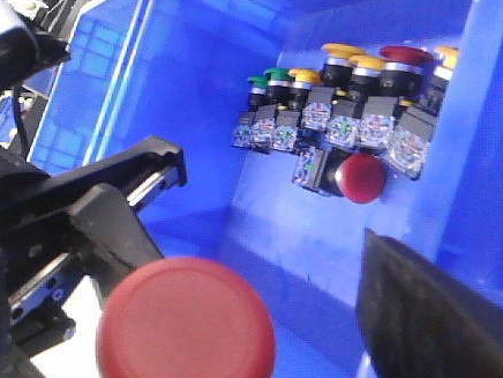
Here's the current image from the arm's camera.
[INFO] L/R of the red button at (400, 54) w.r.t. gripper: right
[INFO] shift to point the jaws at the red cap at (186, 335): right 0 mm and down 11 mm
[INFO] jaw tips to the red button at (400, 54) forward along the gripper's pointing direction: 310 mm
